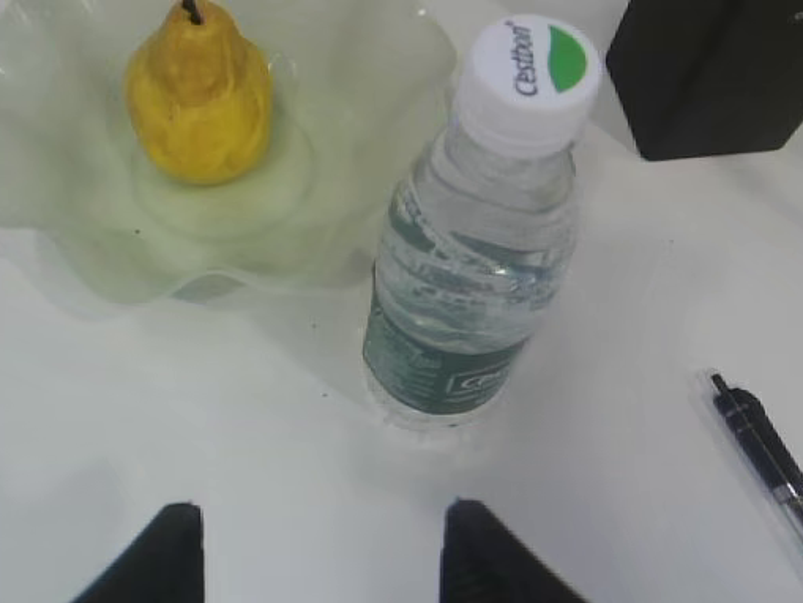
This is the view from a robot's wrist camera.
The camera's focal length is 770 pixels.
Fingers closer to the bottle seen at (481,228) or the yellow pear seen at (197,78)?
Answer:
bottle
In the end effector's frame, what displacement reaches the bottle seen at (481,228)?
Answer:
0.044 m right, then 0.029 m up, then 0.106 m forward
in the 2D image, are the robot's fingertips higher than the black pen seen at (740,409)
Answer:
No
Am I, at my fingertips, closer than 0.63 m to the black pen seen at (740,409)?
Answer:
Yes
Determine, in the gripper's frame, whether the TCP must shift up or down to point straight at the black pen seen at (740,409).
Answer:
Down
